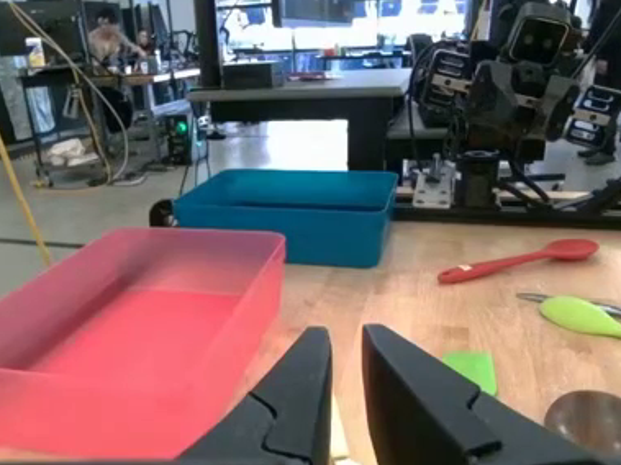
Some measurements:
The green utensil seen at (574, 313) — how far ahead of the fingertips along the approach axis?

12.6 in

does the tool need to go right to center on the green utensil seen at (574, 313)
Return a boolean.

true

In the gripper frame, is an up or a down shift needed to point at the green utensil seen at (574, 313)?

down

